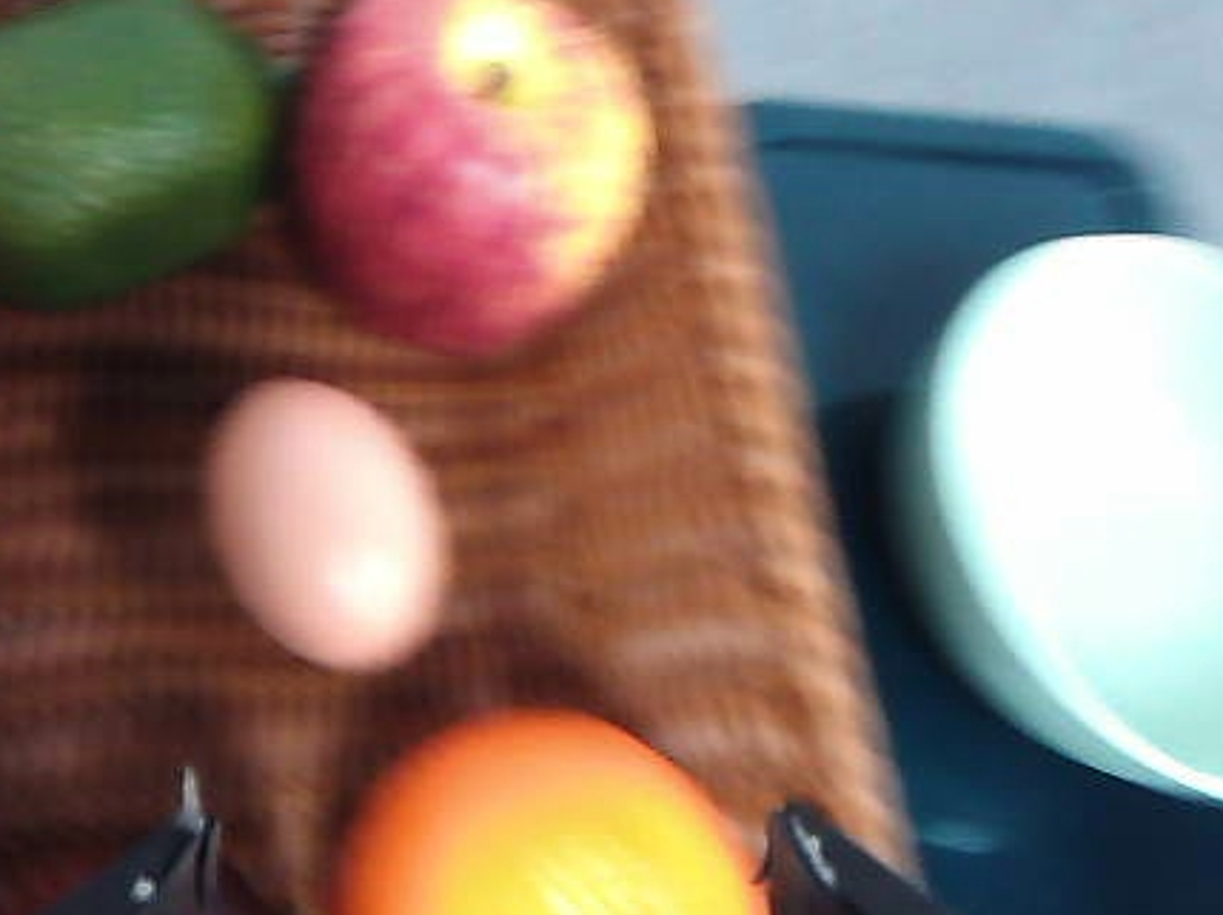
Compared to 4 inches, is the red-yellow apple wider?
Options: No | Yes
=> No
Can you estimate how wide the egg actually is?
Options: 2 inches | 9 inches | 19 inches | 4 inches
=> 2 inches
camera to the red-yellow apple distance pls
Options: 40 inches | 10 inches | 5 inches | 20 inches
=> 10 inches
